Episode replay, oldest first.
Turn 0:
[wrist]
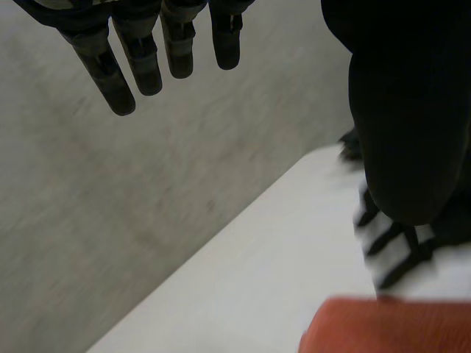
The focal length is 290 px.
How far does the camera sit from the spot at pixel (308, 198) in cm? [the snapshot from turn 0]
Roughly 65.9 centimetres.
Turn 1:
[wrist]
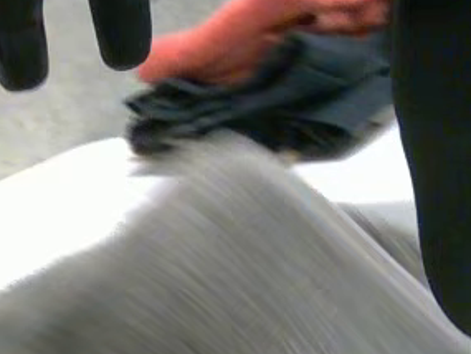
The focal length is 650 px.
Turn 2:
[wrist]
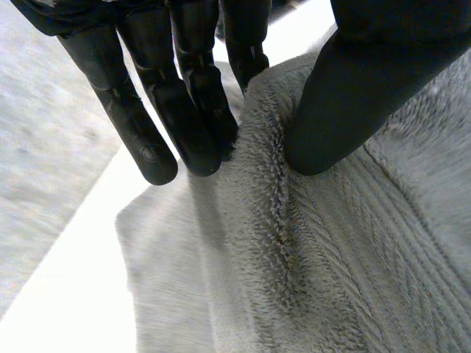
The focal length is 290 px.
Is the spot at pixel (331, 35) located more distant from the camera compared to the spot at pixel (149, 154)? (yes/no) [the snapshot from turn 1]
No.
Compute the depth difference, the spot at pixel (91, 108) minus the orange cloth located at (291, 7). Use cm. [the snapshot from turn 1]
Roughly 45.0 centimetres.
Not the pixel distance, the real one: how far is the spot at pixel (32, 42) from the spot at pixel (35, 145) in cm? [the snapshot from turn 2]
Roughly 21.6 centimetres.
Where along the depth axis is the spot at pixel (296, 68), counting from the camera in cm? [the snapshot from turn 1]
Roughly 52.0 centimetres.
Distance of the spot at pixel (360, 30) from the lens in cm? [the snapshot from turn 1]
Roughly 56.4 centimetres.
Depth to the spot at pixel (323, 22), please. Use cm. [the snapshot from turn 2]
Roughly 37.3 centimetres.
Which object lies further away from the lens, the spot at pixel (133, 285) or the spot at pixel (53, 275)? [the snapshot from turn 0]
The spot at pixel (133, 285).
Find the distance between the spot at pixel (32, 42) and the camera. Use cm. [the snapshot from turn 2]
Roughly 58.9 centimetres.
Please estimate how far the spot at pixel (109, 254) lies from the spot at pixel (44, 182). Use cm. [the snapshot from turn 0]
Roughly 18.8 centimetres.
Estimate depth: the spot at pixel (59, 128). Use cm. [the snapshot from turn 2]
Roughly 60.7 centimetres.
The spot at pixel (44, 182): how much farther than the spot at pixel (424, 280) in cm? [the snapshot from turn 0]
Roughly 21.5 centimetres.
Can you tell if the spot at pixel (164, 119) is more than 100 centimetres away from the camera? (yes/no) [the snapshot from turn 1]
No.
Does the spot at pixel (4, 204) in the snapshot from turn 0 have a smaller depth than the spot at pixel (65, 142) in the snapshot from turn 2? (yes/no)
Yes.
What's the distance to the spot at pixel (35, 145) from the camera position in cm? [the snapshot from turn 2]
Roughly 57.2 centimetres.
